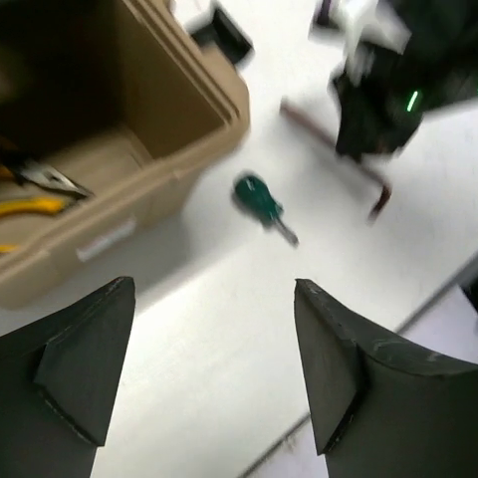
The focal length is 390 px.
Would you say the toolbox located at 98,87 is less than 200 millimetres from the gripper's fingertips? Answer yes or no.
No.

Give me the side offset to the green screwdriver located at 252,194, measured from the fingertips.
Right: 32 millimetres.

How much farther forward along the tool axis is the green screwdriver located at 252,194 than the fingertips?
227 millimetres.

